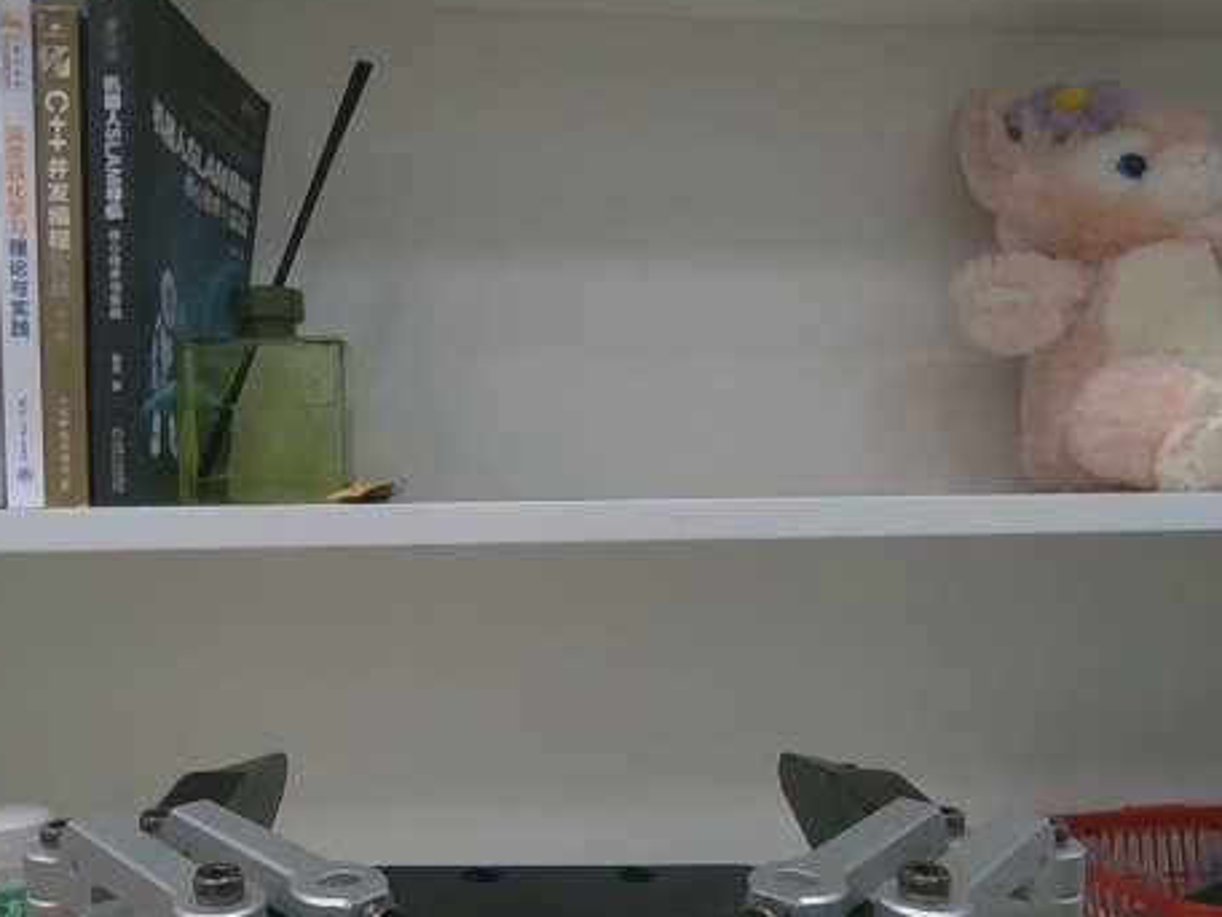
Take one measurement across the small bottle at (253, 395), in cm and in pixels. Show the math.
True size: about 8.7 cm
Opposite edges: (181, 397), (344, 393)
Size in pixels = sqrt((344 - 181)^2 + (397 - 393)^2) = 163 px
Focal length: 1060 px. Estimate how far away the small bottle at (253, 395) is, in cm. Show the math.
Distance from the camera = focal length * true size / size in pixels = 1060 * 8.7 / 163 = 56.6 cm
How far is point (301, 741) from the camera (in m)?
0.698
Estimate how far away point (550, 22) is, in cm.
69.3
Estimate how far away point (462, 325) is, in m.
0.699
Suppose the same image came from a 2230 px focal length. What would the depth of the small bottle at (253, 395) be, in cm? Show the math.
Distance from the camera = focal length * true size / size in pixels = 2230 * 8.7 / 163 = 119.0 cm
